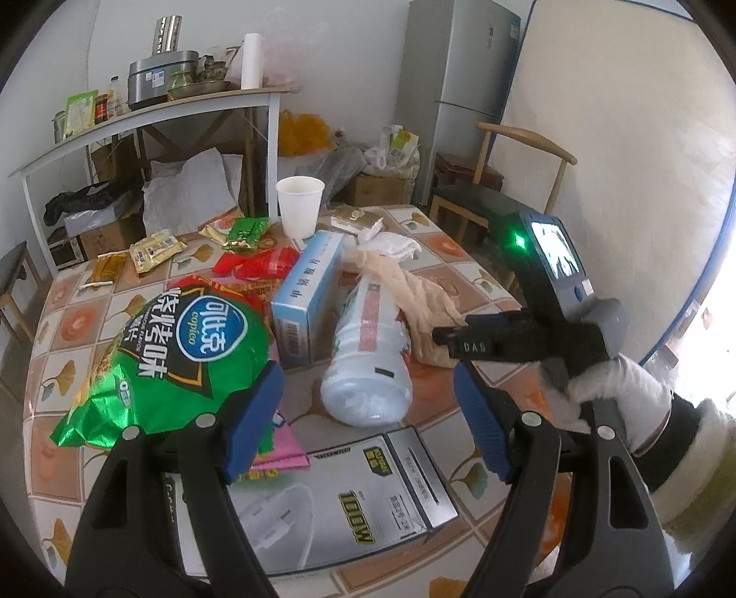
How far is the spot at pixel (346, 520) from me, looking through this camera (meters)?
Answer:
roughly 0.124 meters
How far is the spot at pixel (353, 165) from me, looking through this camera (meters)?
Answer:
roughly 1.311 meters
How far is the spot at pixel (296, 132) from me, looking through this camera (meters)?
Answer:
roughly 1.466 meters
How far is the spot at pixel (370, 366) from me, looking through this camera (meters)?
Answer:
roughly 0.176 meters
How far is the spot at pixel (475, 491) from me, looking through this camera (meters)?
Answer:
roughly 0.164 meters
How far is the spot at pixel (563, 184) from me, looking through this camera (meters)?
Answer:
roughly 1.102 meters
